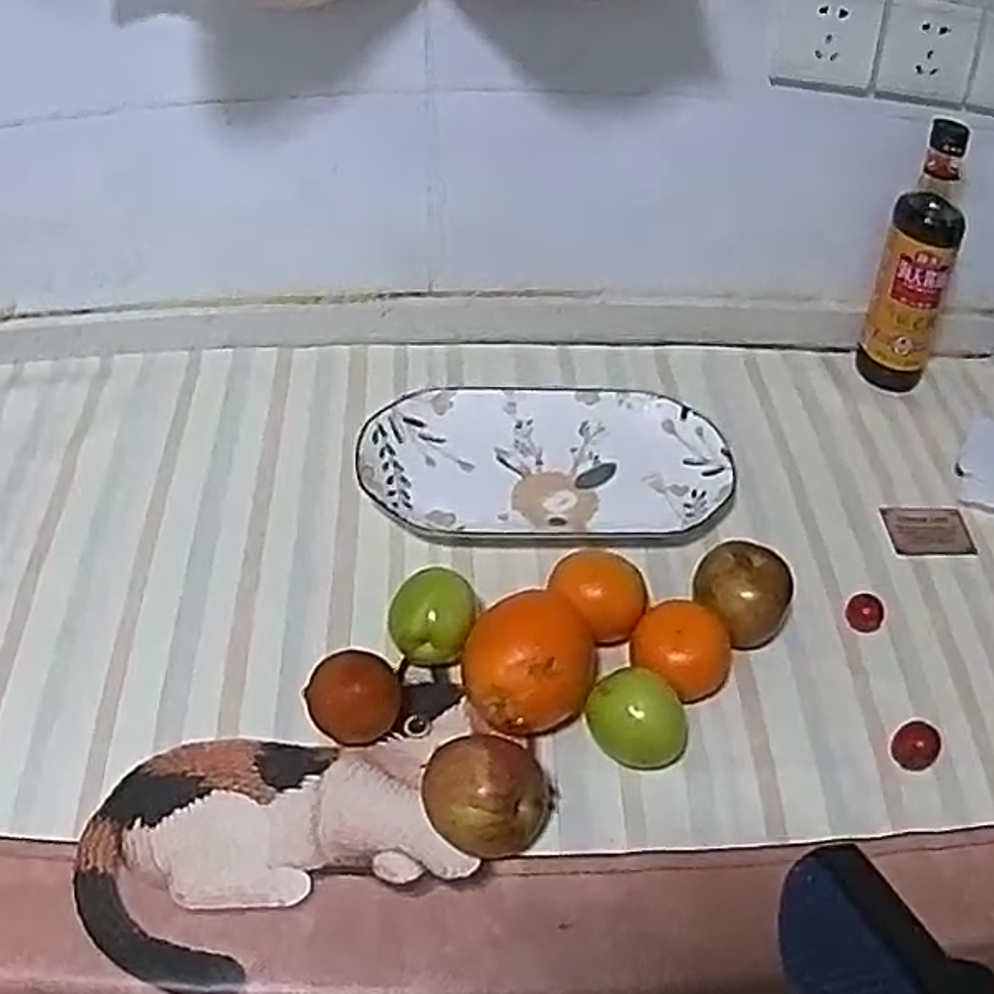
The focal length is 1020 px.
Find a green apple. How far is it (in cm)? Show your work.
Location: (430, 614)
Edges: (412, 662), (449, 568)
Apparent size = sqrt((449 - 412)^2 + (662 - 568)^2) = 101 px
True size ≈ 6.2 cm
Depth = focal length * true size / apparent size = 1020 * 6.2 / 101 = 62.6 cm
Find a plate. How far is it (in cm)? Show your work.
Location: (540, 465)
Edges: (356, 464), (733, 464)
Apparent size = 733 - 356 = 377 px
True size ≈ 27.9 cm
Depth = focal length * true size / apparent size = 1020 * 27.9 / 377 = 75.5 cm
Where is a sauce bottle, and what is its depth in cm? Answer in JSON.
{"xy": [927, 225], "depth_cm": 68.5}
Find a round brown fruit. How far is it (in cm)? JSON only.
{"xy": [743, 584], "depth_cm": 59.5}
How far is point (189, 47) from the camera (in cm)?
67.5
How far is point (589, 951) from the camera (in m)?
0.498
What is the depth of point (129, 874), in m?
0.543
